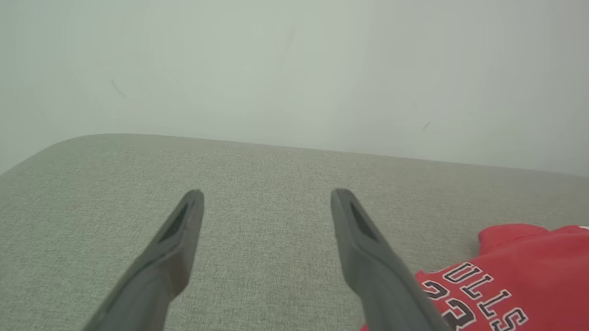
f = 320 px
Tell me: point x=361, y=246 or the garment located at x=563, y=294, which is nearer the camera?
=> Point x=361, y=246 is closer.
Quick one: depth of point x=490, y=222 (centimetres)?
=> Estimated at 32 cm.
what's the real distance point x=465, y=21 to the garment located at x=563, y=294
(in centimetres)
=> It's about 48 cm.
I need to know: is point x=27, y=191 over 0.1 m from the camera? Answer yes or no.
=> Yes
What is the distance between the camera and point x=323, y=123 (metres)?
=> I'd estimate 0.61 m.
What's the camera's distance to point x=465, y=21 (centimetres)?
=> 54 cm from the camera.
